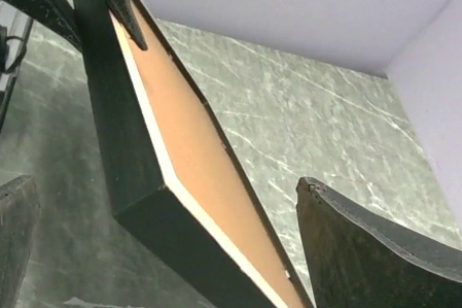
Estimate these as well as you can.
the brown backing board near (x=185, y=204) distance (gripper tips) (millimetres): 12
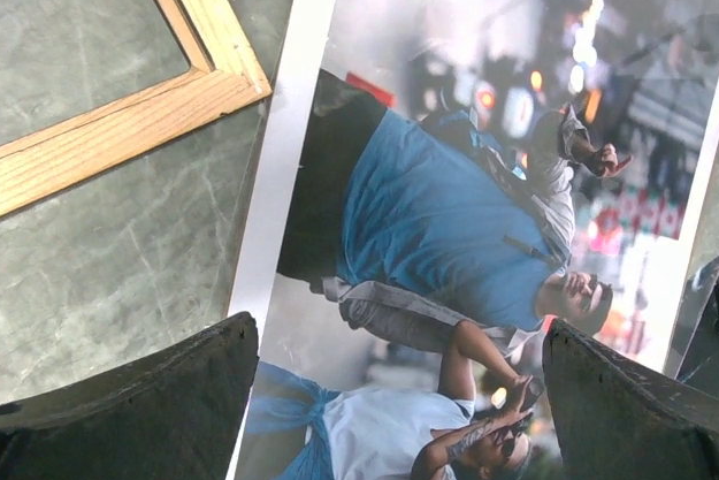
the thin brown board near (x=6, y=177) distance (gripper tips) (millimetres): 146
